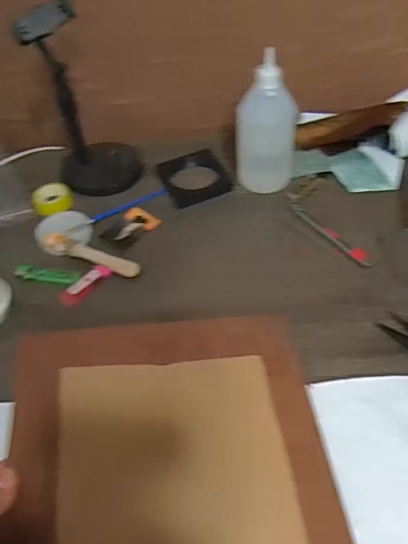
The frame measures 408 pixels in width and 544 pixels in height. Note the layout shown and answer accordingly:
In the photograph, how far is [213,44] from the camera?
0.747 metres

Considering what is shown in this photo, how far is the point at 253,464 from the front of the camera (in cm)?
45.5

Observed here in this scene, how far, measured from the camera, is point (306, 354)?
533 millimetres

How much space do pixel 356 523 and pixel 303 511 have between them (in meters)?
0.047

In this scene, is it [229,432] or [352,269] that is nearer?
[229,432]

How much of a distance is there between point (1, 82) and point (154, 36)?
0.820 feet

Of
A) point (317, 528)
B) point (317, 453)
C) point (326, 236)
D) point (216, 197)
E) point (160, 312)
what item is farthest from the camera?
point (216, 197)

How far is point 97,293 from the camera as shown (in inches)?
23.91

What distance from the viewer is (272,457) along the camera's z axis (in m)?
0.459

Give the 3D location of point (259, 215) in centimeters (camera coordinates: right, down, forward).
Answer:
(7.8, -8.0, 68.4)

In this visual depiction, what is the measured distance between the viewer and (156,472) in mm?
443

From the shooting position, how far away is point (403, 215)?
25.93 inches

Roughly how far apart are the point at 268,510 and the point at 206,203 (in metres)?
0.418

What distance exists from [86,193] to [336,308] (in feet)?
1.314

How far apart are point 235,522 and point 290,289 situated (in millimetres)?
279

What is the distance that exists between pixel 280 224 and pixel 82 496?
414mm

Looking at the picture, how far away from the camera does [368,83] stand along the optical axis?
76.3 centimetres

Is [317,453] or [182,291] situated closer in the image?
[317,453]

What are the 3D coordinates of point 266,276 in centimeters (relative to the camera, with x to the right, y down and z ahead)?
(7.9, 0.5, 61.9)

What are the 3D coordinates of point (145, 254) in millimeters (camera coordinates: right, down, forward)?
(-78, -23, 649)

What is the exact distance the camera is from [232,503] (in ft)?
1.412

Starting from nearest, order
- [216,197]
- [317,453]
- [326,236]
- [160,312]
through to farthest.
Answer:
[317,453] < [160,312] < [326,236] < [216,197]

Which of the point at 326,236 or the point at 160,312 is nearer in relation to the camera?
the point at 160,312
